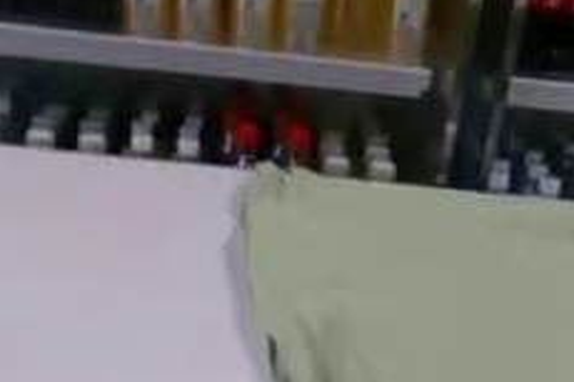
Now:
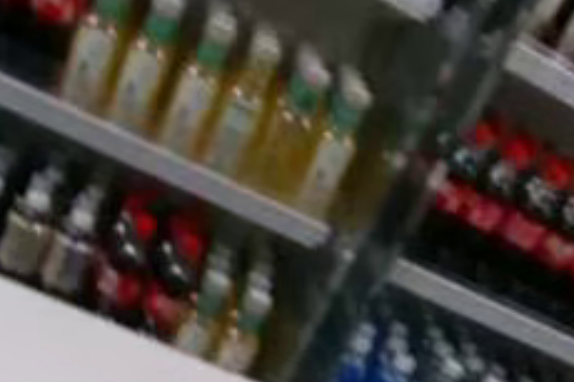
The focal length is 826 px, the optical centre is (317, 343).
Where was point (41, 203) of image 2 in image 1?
[145, 144]
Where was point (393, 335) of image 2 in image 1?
[529, 165]
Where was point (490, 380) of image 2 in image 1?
out of view
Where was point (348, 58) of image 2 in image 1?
out of view
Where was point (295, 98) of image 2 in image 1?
out of view
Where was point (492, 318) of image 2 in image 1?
out of view
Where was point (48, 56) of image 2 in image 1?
out of view
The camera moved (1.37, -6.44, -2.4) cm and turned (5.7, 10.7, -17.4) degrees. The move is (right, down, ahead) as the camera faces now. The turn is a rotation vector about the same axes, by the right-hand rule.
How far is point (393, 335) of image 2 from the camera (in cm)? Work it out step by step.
Match in image 1: (529, 165)
Lens distortion: small
Without the rotation = (529, 165) rotated by (-5.7, -10.7, 17.4) degrees = (400, 298)
Disparity in y = 298 - 335 = -37 px
Pixels from centre = 298 - 343 = -45 px
Depth = (focal length × move down - pixels from centre × move ahead) / disparity = (826 × (-6.44) - (-45) × (-2.4)) / (-37) = (-5319.44 - 108) / (-37) = -5427.44 / (-37) = 146.7 cm
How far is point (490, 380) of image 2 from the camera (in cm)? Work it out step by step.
Match in image 1: out of view, so can't triangulate
Estimated depth ≈ 140.2 cm
